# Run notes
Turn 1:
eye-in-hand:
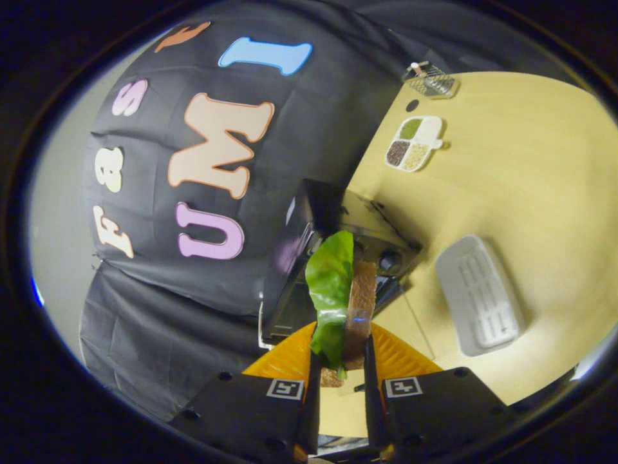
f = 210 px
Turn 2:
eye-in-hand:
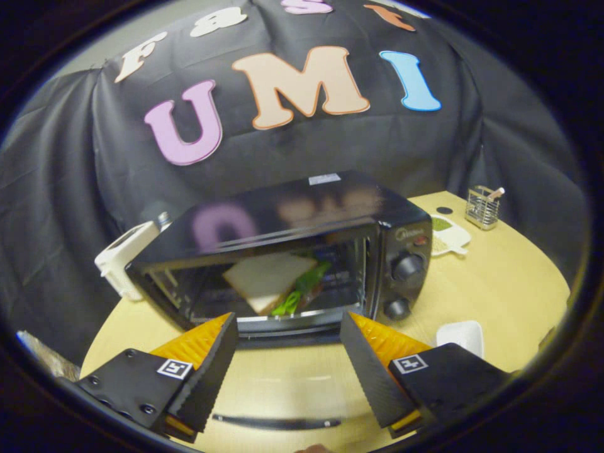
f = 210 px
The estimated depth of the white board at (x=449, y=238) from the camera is 40.2cm.
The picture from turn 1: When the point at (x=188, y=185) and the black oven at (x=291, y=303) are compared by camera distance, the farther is the point at (x=188, y=185).
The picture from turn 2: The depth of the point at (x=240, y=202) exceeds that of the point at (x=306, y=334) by 5.4cm.
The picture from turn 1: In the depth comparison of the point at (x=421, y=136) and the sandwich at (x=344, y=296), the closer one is the sandwich at (x=344, y=296).
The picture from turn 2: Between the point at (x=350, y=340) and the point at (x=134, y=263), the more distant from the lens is the point at (x=134, y=263).
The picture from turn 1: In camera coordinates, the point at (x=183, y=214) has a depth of 73.1cm.
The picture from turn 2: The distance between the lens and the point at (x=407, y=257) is 17.5cm.
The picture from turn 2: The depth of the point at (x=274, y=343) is 23.6cm.
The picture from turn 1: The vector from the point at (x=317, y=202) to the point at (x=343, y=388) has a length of 50.9cm.
